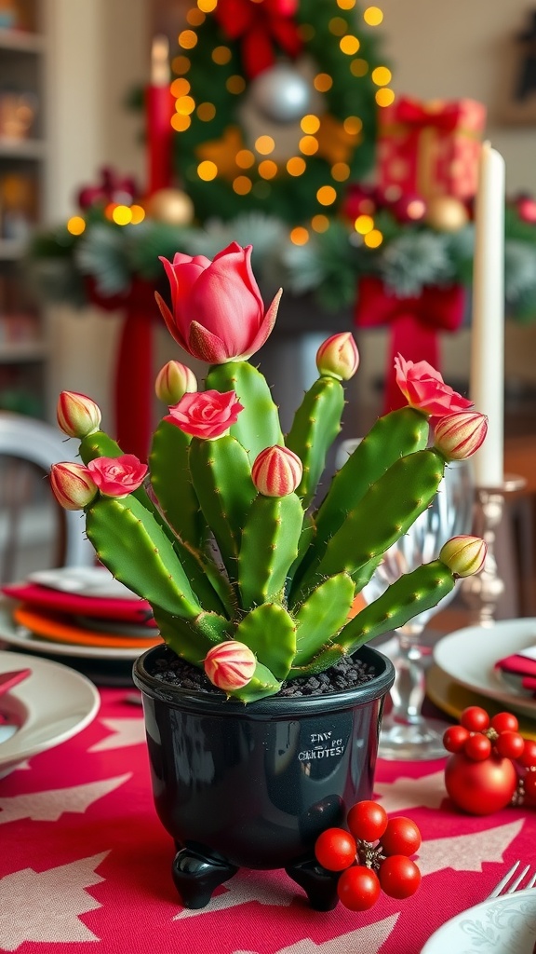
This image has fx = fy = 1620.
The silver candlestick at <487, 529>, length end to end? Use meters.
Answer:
0.105
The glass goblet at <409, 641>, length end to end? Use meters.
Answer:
0.191
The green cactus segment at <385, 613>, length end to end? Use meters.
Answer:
0.095
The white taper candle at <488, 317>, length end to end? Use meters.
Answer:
0.235
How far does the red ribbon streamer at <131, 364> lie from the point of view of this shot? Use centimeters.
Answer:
247.2
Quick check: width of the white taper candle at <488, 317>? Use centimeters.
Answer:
2.0
